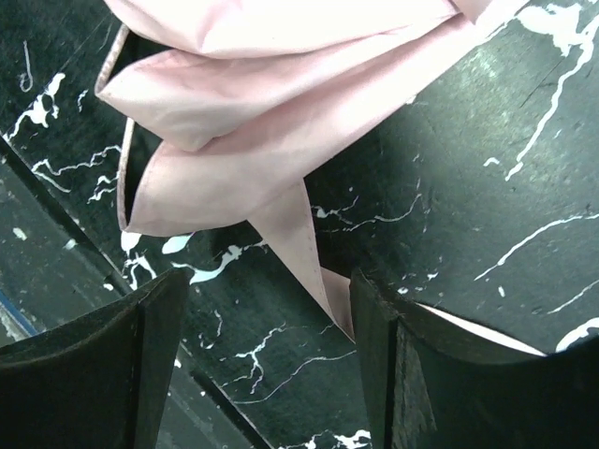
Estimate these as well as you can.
Input: Determine whether the pink fabric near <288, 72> is within 20 centimetres of the end-effector fingertips.
A. Yes
B. No
Output: A
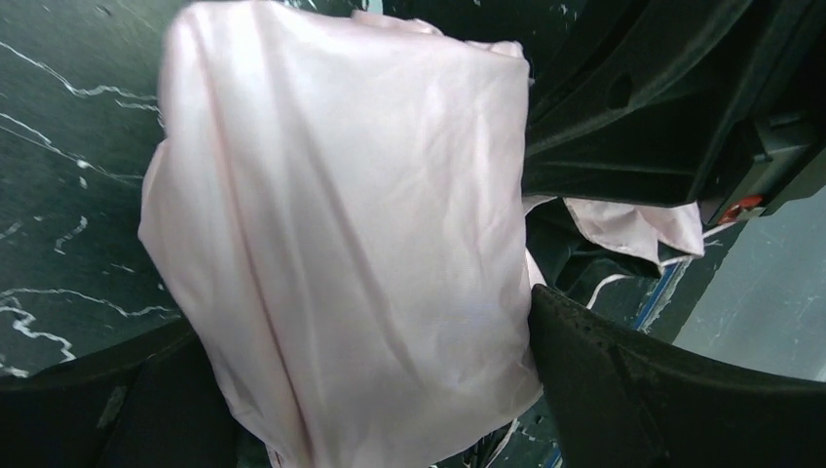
Input: Determine whether the pink fabric near <334, 221> is within 15 centimetres of the end-effector fingertips.
A. Yes
B. No
Output: A
